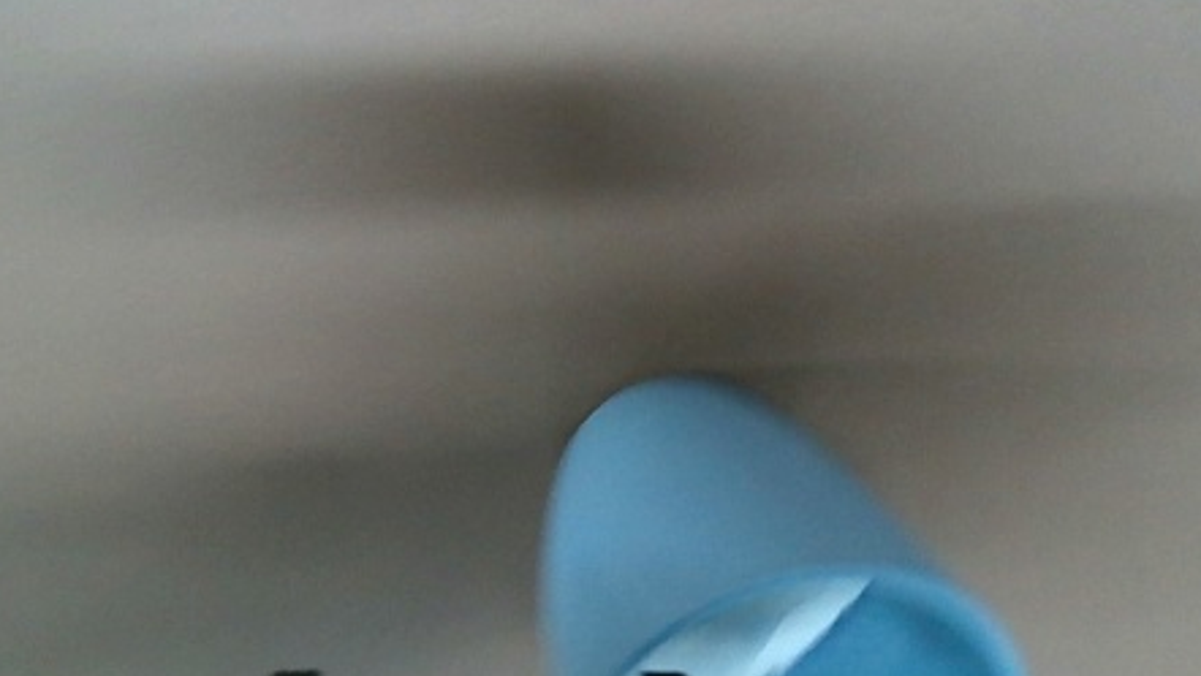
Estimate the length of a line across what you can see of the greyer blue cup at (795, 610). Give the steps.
True span ≈ 7.1 cm
Edge pixels: (549, 666), (947, 576)
Apparent span = sqrt((947 - 549)^2 + (666 - 576)^2) = 408 px
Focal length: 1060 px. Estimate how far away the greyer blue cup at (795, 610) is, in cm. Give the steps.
Depth = focal length * true span / apparent span = 1060 * 7.1 / 408 = 18.4 cm
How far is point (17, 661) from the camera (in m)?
0.270
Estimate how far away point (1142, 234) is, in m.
0.261
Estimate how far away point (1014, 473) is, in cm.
28.3
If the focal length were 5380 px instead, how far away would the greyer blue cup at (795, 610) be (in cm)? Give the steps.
Depth = focal length * true span / apparent span = 5380 * 7.1 / 408 = 93.6 cm
